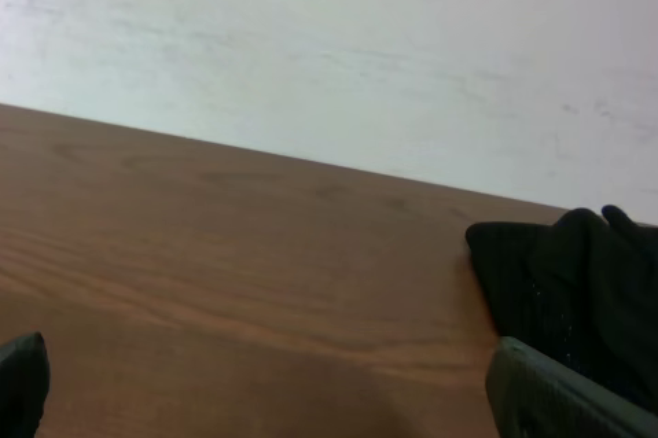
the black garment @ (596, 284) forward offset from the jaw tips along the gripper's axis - 0.18m.
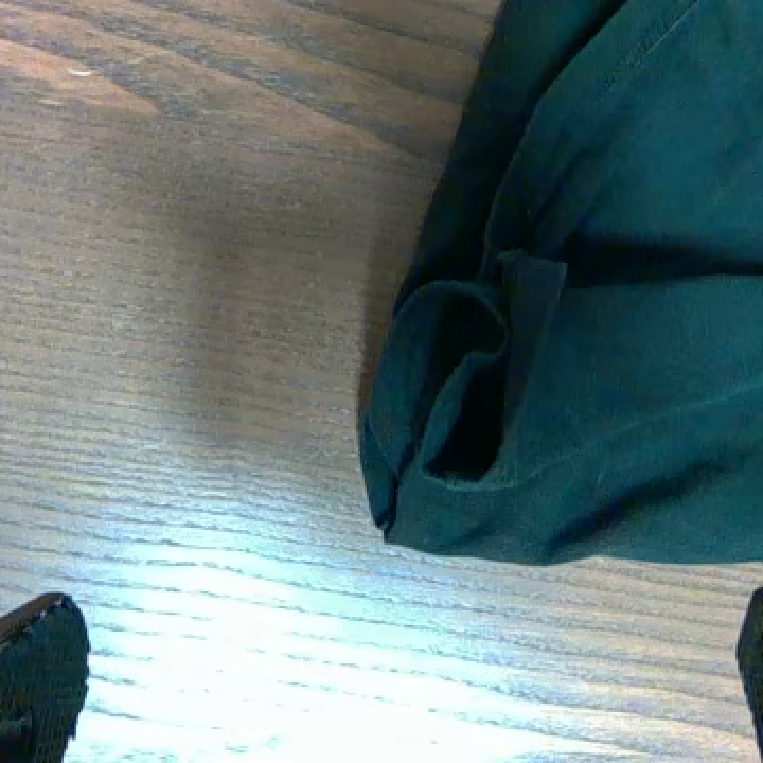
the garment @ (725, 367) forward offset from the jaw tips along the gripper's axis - 0.13m.
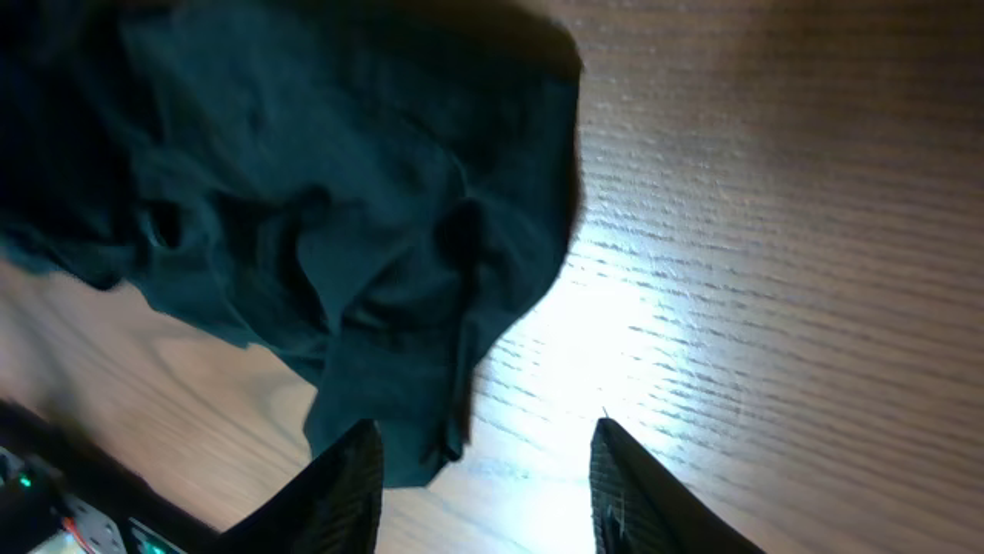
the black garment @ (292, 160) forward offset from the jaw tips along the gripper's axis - 0.10m.
